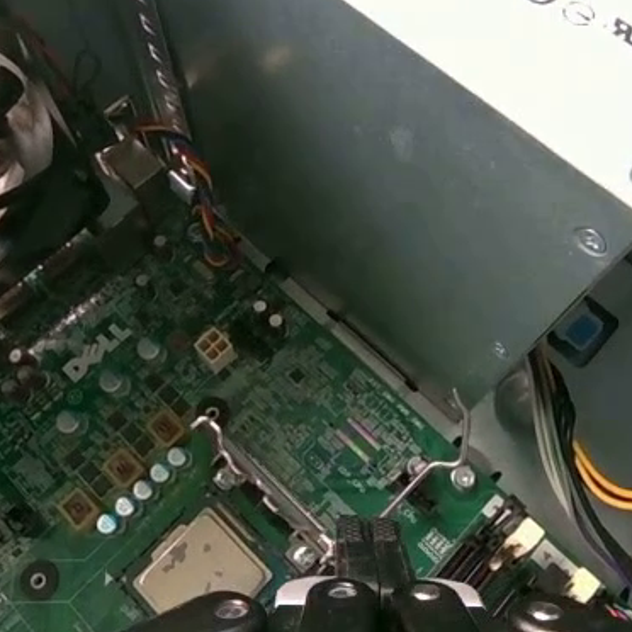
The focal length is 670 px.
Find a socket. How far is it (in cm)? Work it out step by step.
Pixel: (203, 559)
Opposite edges: (149, 606), (249, 539)
Size in the image = sqrt((249 - 149)^2 + (606 - 539)^2) = 120 px
True size ≈ 3.6 cm
Distance = focal length * true size / size in the image = 670 * 3.6 / 120 = 20.1 cm
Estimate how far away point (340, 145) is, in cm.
16.0
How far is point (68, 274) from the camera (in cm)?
25.4
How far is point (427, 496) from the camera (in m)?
0.222
